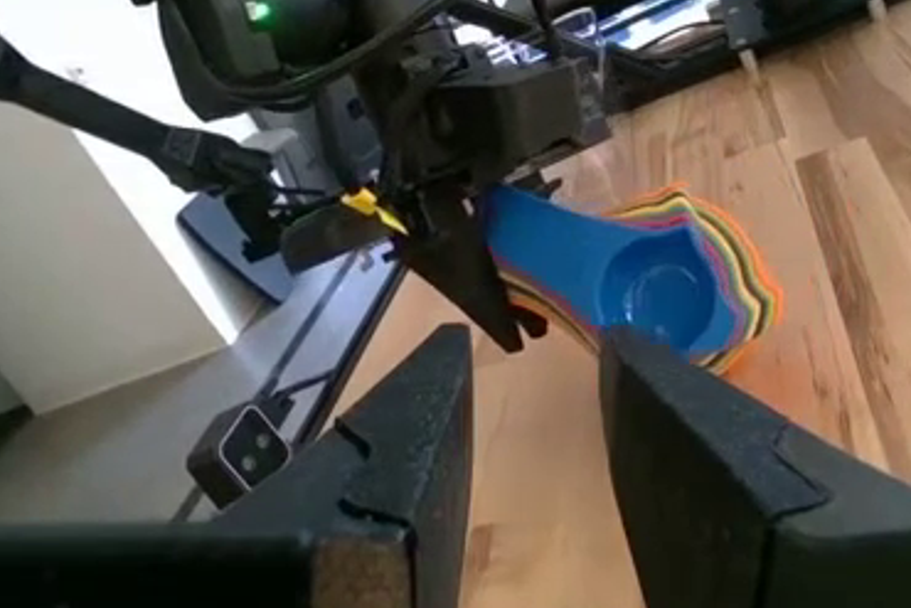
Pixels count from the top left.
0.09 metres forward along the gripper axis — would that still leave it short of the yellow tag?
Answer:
yes
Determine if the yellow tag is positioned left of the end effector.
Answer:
yes
